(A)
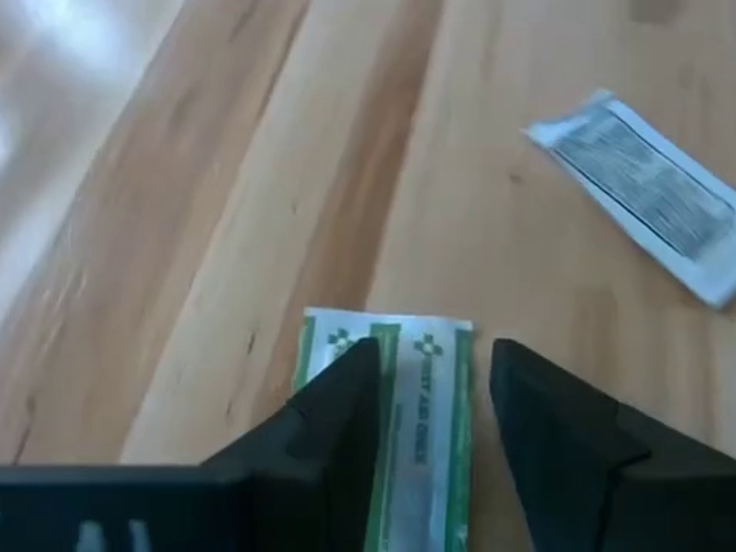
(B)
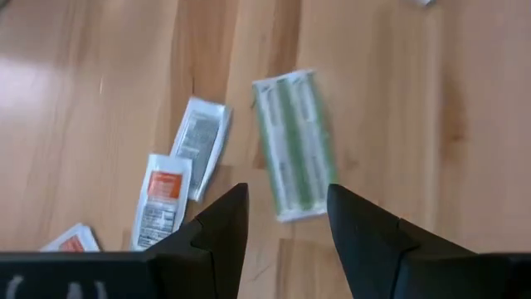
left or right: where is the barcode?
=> Left
